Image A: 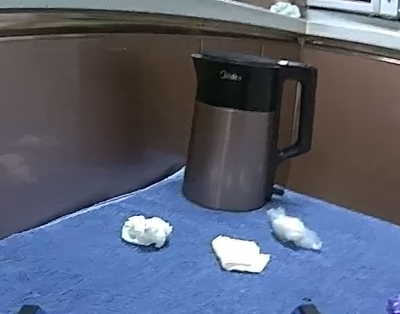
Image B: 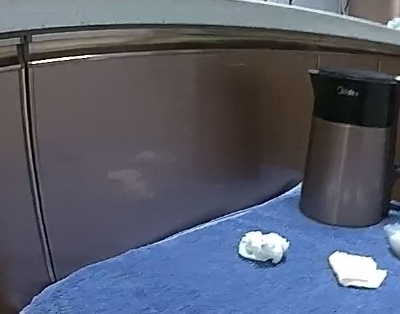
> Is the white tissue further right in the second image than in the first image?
Yes.
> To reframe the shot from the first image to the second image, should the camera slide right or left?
Left.
